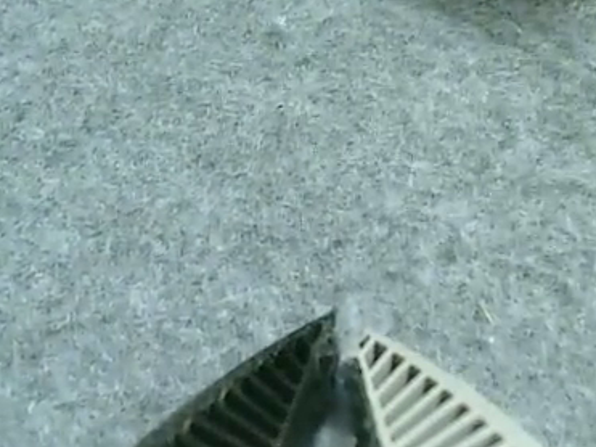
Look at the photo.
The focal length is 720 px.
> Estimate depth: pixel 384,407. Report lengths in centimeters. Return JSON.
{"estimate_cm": 11.2}
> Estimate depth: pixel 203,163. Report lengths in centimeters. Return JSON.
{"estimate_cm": 19.6}
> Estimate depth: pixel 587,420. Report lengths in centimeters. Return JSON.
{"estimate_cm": 15.3}
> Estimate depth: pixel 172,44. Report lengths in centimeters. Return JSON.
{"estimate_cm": 21.4}
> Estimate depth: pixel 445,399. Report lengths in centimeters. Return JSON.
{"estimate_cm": 11.1}
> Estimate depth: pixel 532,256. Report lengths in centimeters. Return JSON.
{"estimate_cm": 16.9}
